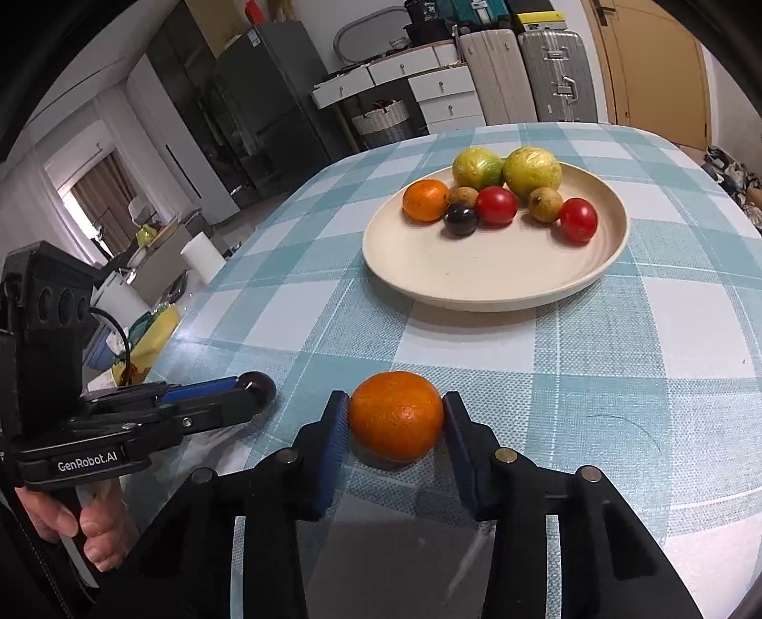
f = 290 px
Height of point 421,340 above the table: 0 millimeters
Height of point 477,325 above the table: 0 millimeters
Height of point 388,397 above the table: 37 millimeters
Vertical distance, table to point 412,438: 29 millimeters
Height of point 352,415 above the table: 33 millimeters
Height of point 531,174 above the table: 37 millimeters
